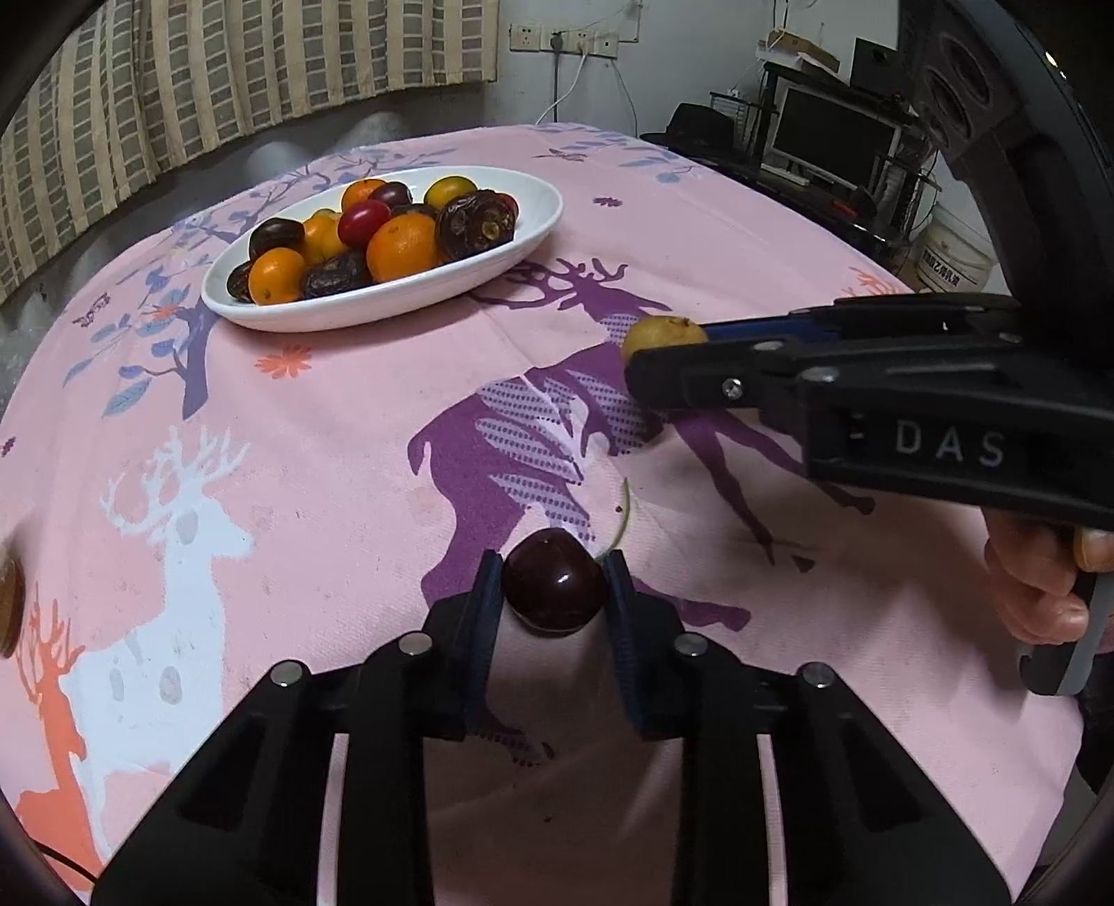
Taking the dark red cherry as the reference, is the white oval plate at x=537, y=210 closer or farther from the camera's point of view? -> farther
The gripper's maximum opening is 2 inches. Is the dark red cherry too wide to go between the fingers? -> no
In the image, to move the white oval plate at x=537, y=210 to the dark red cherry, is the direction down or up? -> down
